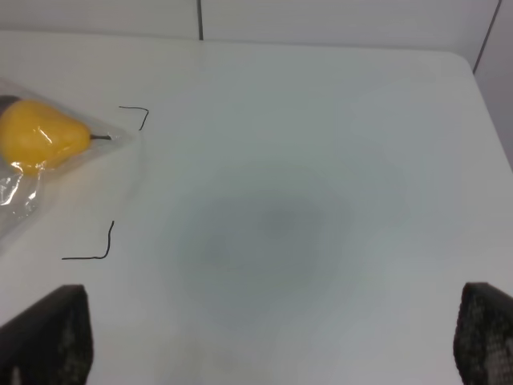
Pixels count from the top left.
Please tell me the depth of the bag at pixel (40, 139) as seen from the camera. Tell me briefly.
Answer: Close to 0.500 metres.
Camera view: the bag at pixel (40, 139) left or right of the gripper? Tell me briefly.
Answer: The answer is left.
